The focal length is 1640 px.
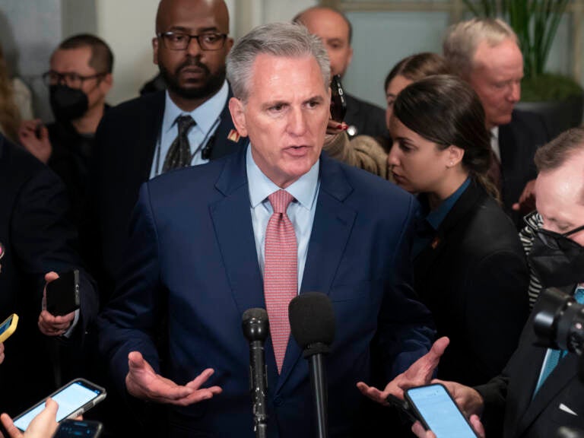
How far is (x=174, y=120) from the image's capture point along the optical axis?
6041mm

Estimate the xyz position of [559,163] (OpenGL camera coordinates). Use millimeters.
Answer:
(650, 136, -3992)

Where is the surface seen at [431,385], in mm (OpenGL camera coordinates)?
(301, -359, -3546)

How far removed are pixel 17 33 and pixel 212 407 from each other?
541 centimetres

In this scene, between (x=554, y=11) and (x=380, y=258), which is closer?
(x=380, y=258)

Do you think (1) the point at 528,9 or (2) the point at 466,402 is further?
(1) the point at 528,9

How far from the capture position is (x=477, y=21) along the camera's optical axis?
25.3 ft

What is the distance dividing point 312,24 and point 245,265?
4.31 m

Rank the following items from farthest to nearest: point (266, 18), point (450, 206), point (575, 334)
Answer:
1. point (266, 18)
2. point (450, 206)
3. point (575, 334)

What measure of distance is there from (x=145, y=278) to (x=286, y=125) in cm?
56

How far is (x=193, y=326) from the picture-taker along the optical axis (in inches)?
161

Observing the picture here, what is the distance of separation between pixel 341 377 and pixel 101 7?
16.9 feet

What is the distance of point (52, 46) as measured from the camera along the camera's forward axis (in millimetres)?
9119

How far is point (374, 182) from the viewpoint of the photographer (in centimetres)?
434

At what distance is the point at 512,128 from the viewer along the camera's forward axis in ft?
24.1

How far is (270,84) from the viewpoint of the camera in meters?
3.96

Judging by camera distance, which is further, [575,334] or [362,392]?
[362,392]

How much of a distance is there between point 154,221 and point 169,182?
0.13 m

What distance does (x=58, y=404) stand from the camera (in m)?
3.16

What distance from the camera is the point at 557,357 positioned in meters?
3.83

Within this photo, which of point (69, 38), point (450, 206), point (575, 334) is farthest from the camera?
point (69, 38)

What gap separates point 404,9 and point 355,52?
1.42 feet

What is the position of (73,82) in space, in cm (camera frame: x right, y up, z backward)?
(-110, 69, -826)
